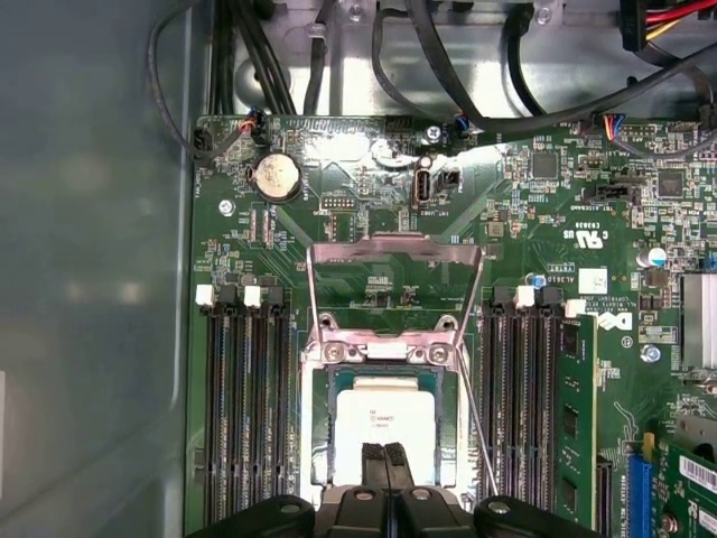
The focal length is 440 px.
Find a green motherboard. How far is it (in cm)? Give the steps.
Location: (590, 235)
Edge pixels: (191, 324), (686, 328)
Size in pixels = √((686 - 191)² + (328 - 324)²) = 495 px
Physical size ≈ 22.6 cm
Depth = focal length × physical size / size in pixels = 440 × 22.6 / 495 = 20.1 cm
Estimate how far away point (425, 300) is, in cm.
20.2
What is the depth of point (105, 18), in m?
0.14
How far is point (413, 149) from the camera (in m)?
0.20
